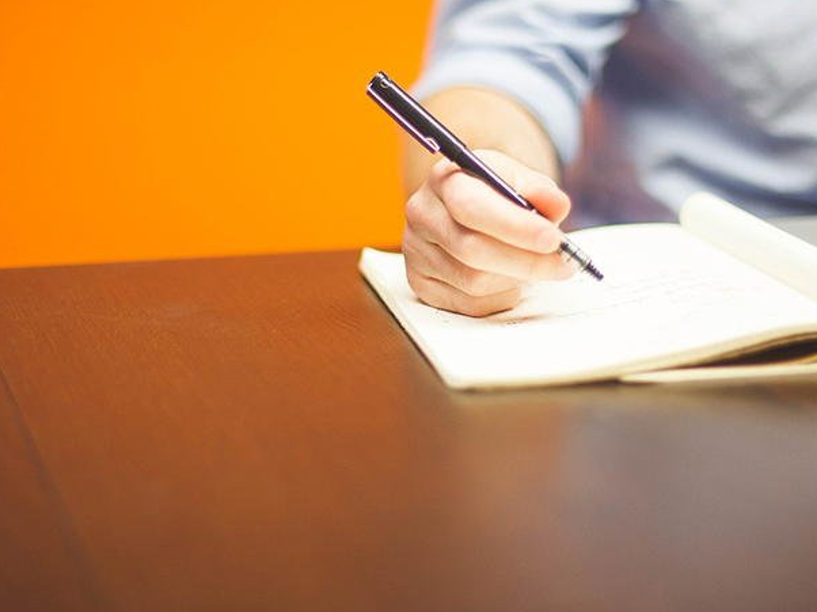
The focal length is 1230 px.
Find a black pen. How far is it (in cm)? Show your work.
Location: (458, 154)
Edge pixels: (371, 83), (601, 276)
Size in the image = √((601 - 371)² + (276 - 83)²) = 300 px
Actual size ≈ 13.5 cm
Depth = focal length · actual size / size in the image = 1230 · 13.5 / 300 = 55.4 cm
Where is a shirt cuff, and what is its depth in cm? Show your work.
Location: (513, 86)
Edge pixels: (434, 57), (580, 118)
Size in the image = √((580 - 434)² + (118 - 57)²) = 158 px
Actual size ≈ 10.4 cm
Depth = focal length · actual size / size in the image = 1230 · 10.4 / 158 = 81.0 cm
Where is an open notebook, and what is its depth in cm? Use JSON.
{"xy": [665, 308], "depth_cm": 54.4}
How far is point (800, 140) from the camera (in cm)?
91.7
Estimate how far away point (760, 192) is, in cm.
92.3
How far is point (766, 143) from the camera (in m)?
0.924
